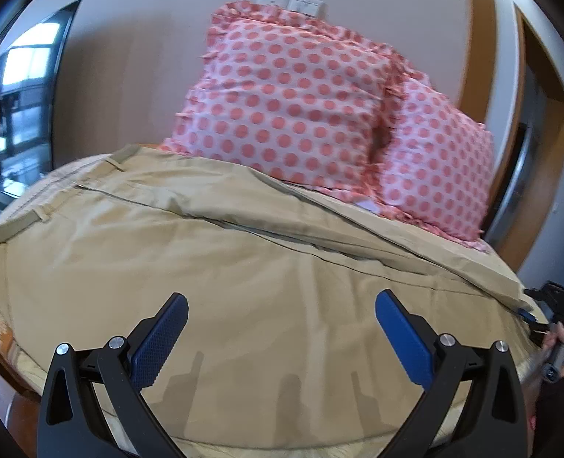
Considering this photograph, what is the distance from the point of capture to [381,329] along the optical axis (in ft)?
0.599

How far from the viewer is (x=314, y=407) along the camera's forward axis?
0.370ft

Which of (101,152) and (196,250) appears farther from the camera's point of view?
(101,152)

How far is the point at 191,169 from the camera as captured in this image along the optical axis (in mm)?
384

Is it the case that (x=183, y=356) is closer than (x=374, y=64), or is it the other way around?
(x=183, y=356)

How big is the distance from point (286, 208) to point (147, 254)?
0.218 metres

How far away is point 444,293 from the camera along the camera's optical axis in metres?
0.263

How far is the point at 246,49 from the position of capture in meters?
0.390

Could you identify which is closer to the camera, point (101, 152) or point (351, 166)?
point (351, 166)

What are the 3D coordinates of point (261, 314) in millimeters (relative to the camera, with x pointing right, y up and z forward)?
(-16, -69, 174)

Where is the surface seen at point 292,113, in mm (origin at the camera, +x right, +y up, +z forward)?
(21, 241, 432)

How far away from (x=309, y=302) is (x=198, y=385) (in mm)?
120

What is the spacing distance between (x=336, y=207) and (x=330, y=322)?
0.249 meters

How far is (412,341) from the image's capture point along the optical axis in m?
0.068

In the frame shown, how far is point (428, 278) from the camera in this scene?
28.3 centimetres

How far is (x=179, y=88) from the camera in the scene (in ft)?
1.613

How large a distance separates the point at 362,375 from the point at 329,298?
0.083 m

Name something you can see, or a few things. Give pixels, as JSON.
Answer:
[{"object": "dark screen", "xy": [22, 100]}]
